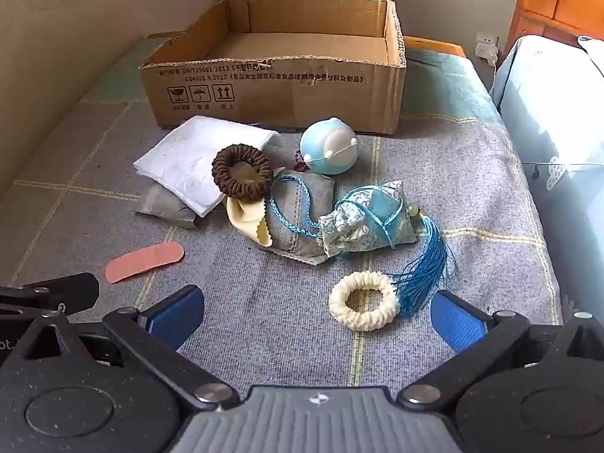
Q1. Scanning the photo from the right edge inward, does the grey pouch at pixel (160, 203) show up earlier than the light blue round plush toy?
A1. no

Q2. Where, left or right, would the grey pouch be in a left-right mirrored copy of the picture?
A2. right

